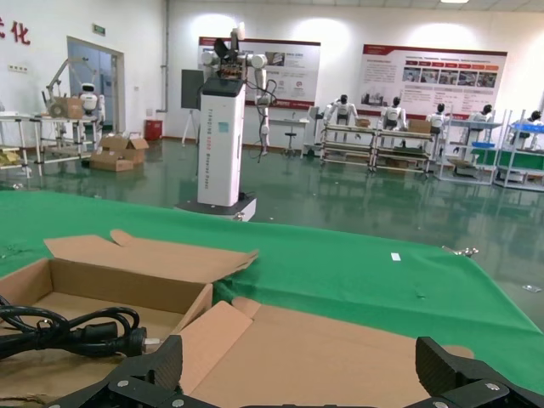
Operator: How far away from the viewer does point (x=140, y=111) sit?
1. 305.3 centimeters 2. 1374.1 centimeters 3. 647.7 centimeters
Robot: 3.
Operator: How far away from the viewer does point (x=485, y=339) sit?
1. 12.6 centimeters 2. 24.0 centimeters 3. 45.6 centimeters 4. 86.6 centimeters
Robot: 3.
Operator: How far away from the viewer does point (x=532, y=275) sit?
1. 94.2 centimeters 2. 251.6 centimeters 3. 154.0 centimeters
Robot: 2.
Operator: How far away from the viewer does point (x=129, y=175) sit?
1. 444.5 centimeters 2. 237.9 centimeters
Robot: 1.
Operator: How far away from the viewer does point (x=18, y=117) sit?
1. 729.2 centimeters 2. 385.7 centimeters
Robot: 2.
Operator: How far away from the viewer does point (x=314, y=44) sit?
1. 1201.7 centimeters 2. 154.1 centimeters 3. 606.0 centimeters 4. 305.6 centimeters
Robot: 3.
